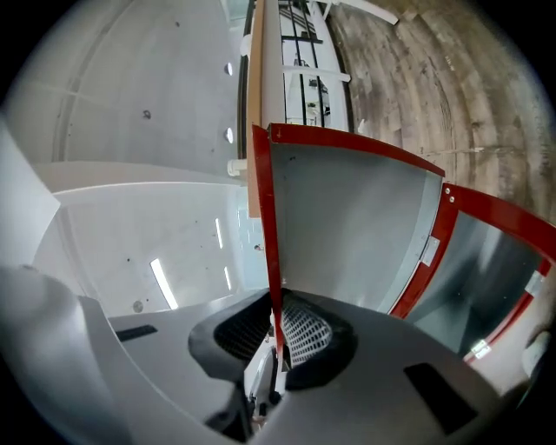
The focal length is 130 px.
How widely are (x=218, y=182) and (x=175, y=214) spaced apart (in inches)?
64.40

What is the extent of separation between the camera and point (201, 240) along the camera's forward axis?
15.756 feet

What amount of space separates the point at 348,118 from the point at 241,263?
6.616 metres

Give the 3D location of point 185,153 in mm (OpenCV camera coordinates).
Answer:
(-2781, -2204, 3235)

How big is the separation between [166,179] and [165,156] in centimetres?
204.9

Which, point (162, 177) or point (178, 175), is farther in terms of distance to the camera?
point (178, 175)

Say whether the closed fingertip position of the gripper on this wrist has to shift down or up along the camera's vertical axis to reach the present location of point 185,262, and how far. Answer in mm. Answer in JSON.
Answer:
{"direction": "down", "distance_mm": 1145}

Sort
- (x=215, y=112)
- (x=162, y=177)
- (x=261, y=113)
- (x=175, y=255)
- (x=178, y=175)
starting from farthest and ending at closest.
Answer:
(x=215, y=112)
(x=175, y=255)
(x=178, y=175)
(x=162, y=177)
(x=261, y=113)

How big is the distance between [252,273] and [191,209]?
4.031 metres

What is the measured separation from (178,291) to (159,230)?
1.907 metres

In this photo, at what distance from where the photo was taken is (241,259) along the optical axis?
628.6cm

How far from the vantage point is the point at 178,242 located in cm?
346.9

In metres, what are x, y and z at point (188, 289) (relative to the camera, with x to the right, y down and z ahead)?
(-2.948, 2.143, 3.631)

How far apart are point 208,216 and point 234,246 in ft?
6.710

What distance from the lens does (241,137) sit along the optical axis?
3.263ft

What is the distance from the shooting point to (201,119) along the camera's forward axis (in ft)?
11.780

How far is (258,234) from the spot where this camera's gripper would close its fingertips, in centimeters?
583.1

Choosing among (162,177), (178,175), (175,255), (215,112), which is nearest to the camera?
(162,177)

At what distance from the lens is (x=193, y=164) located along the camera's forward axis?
3738 mm

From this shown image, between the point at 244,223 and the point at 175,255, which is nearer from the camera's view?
the point at 175,255

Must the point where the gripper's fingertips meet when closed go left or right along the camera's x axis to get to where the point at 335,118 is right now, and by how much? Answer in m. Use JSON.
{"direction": "right", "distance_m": 0.577}

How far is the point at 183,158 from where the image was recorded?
10.496 feet

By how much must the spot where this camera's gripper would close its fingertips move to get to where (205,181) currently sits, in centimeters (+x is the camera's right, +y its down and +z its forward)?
(-156.7, -103.4, 250.9)

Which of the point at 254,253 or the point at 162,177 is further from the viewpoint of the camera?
the point at 254,253

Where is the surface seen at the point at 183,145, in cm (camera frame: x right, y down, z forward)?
(-277.7, -239.4, 308.1)

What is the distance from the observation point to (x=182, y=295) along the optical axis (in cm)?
330.1

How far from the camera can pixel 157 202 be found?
2595 mm
